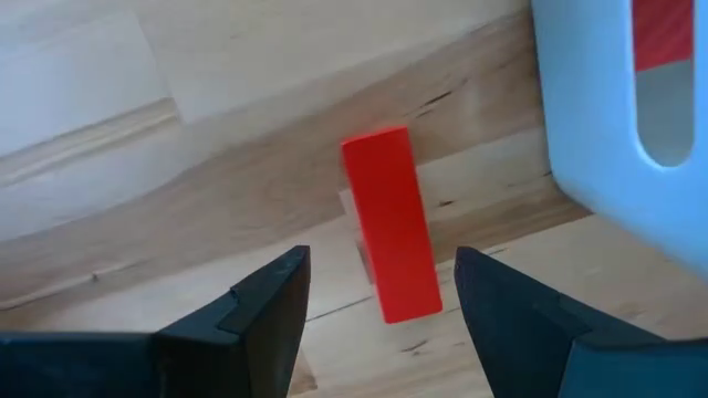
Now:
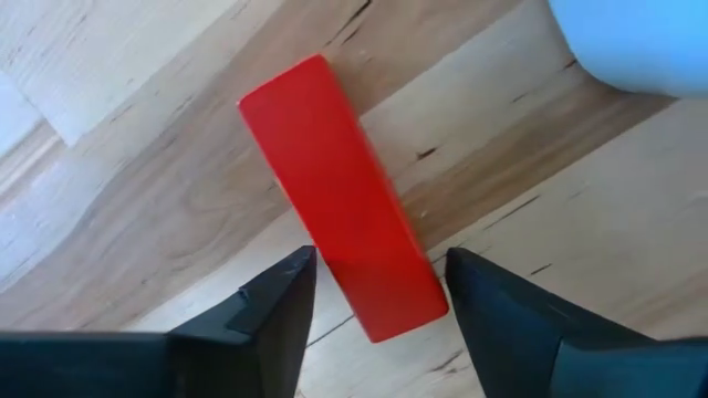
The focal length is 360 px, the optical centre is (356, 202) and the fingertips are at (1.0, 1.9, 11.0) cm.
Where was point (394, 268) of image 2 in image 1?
[413, 274]
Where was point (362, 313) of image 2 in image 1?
[384, 300]
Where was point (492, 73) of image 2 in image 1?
[502, 165]
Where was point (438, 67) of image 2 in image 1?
[471, 151]
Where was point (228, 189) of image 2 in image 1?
[302, 190]
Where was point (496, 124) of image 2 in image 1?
[493, 197]
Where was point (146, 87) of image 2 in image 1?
[263, 101]
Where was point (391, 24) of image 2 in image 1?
[451, 115]
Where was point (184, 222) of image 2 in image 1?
[259, 204]
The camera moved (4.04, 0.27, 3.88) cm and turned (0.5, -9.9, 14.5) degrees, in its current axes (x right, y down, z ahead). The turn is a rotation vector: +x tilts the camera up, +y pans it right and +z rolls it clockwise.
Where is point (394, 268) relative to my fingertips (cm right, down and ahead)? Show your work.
Same point in image 1: (413, 274)
Lens distortion: small
Corrected for the turn = (413, 274) rotated by (-0.5, 9.9, -14.5) degrees = (497, 255)
Shift in x = 497 - 394 = 103 px
Pixels from centre = 497 - 356 = 141 px
Depth = (focal length · move right - pixels from centre · move ahead) / shift = (360 · 4.04 - 141 · 3.88) / 103 = (1454.4 - 547.08) / 103 = 907.32 / 103 = 8.8 cm
Right of the camera = (x - centre x) · depth / focal length = (394 - 356) · 8.8 / 360 = 0.9 cm
Down from the camera = (y - centre y) · depth / focal length = (268 - 202) · 8.8 / 360 = 1.6 cm
From the fingertips = (right, down, depth) - fingertips = (0.9, 1.6, 8.8) - (1.0, 1.9, 11.0) = (-0.1, -0.3, -2.2) cm
Would the fingertips close on that exact spot? maybe
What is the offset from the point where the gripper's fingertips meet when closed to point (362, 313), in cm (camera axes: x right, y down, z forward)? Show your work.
Same point in image 1: (384, 300)
Lens distortion: small
Corrected for the turn = (384, 300) rotated by (-0.5, 9.9, -14.5) degrees = (473, 288)
Shift in x = 473 - 362 = 111 px
Pixels from centre = 473 - 356 = 117 px
Depth = (focal length · move right - pixels from centre · move ahead) / shift = (360 · 4.04 - 117 · 3.88) / 111 = (1454.4 - 453.96) / 111 = 1000.44 / 111 = 9.0 cm
Right of the camera = (x - centre x) · depth / focal length = (362 - 356) · 9.0 / 360 = 0.1 cm
Down from the camera = (y - centre y) · depth / focal length = (313 - 202) · 9.0 / 360 = 2.8 cm
From the fingertips = (right, down, depth) - fingertips = (0.1, 2.8, 9.0) - (1.0, 1.9, 11.0) = (-0.9, 0.9, -2.0) cm
Would the fingertips close on that exact spot? yes
